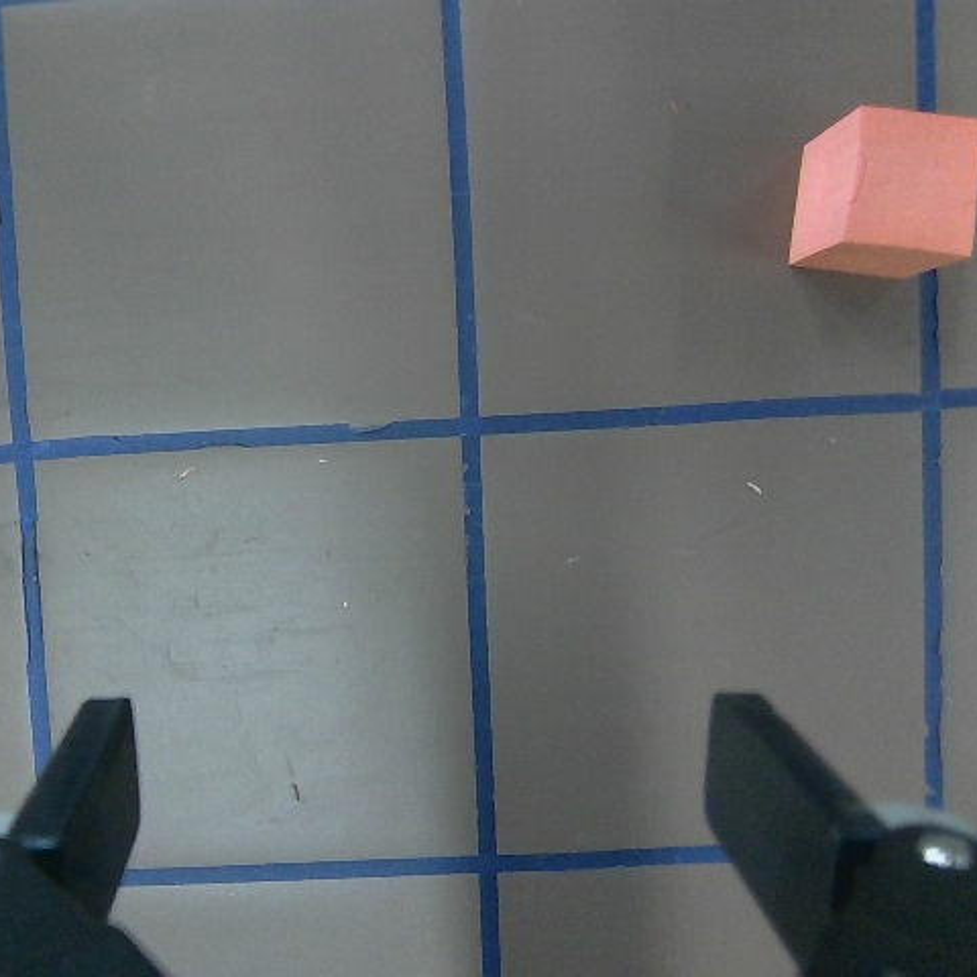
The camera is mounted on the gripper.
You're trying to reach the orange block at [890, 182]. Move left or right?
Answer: right
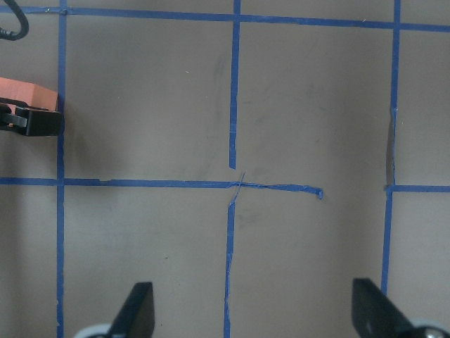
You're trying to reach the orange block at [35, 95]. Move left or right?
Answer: left
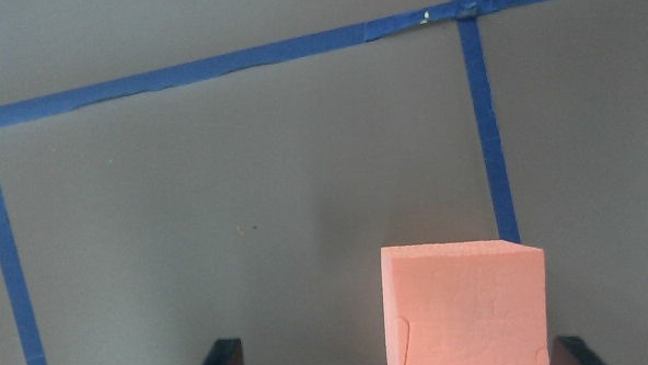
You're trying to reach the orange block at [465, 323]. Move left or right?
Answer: right
